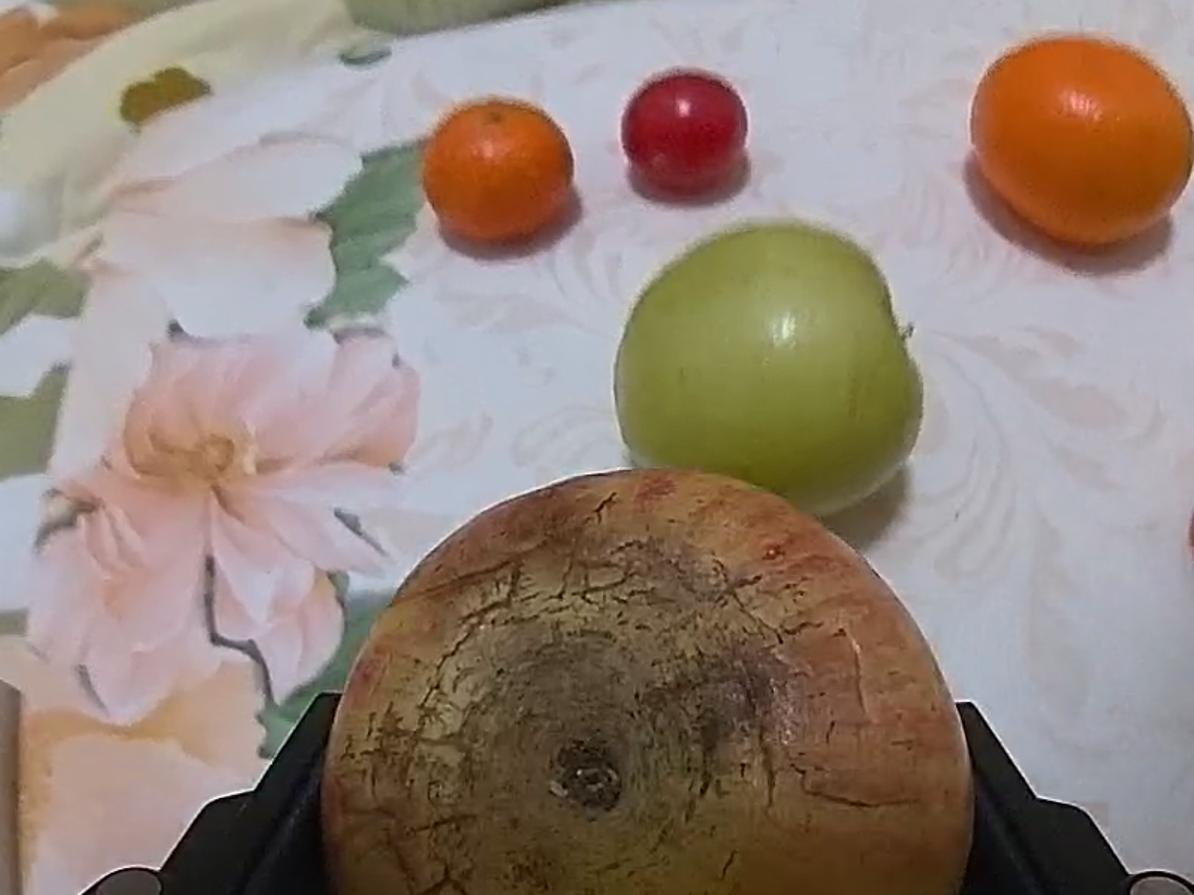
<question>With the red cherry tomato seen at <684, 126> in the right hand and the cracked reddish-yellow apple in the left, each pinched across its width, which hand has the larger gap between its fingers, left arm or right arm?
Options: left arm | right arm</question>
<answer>left arm</answer>
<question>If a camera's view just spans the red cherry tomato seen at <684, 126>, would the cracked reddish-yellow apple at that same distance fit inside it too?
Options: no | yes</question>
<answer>no</answer>
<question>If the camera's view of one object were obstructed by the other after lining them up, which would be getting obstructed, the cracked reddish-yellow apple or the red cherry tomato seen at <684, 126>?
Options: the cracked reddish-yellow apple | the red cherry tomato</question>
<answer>the red cherry tomato</answer>
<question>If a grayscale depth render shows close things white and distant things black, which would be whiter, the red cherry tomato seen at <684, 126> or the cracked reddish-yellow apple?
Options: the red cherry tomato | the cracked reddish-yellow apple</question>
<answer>the cracked reddish-yellow apple</answer>
